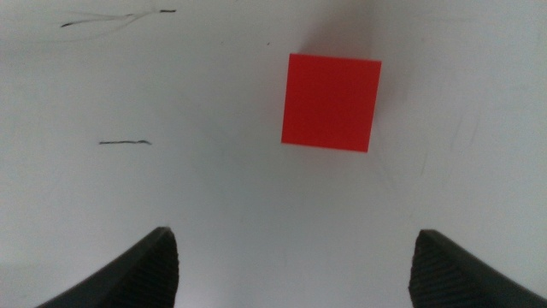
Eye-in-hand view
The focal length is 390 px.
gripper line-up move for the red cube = Right 2.3 centimeters; up 2.5 centimeters.
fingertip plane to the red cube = 10.1 centimeters.
